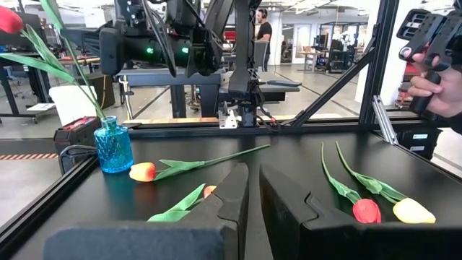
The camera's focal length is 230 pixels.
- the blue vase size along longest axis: 11.1 centimetres.
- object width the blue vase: 6.1 centimetres.
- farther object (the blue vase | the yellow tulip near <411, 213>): The blue vase.
